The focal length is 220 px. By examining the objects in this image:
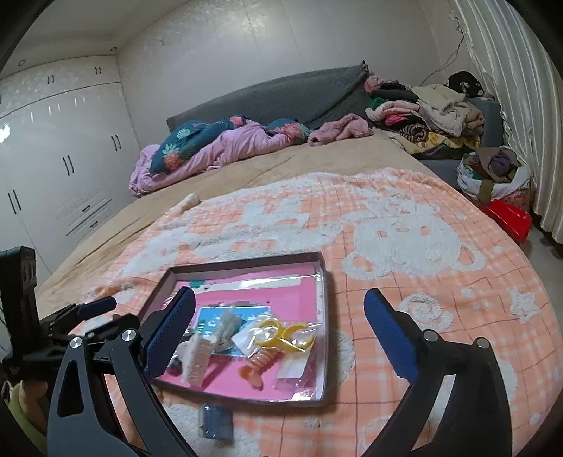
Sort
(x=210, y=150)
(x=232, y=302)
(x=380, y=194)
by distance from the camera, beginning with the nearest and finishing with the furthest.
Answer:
(x=232, y=302) → (x=380, y=194) → (x=210, y=150)

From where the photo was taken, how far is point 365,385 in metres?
0.17

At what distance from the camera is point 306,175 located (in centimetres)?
74.8

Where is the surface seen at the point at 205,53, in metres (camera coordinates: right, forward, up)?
(-0.811, 1.655, 1.934)

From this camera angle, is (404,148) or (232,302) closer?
(232,302)

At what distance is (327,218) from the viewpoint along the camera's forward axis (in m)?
0.49

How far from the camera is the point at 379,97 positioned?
4.275 feet

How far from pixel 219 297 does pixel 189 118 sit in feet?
7.51

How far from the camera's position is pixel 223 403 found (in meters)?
0.19

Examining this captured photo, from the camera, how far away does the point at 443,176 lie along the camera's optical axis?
1.11 metres

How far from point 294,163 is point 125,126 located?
2613mm

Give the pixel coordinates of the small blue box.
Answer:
(216,422)

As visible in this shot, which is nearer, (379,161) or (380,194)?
(380,194)

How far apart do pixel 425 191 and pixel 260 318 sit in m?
0.50

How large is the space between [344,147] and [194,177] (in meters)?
1.03

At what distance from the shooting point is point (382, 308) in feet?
0.30

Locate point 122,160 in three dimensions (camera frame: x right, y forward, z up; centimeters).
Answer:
(-199.8, 210.4, 90.3)

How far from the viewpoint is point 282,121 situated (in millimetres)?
1414
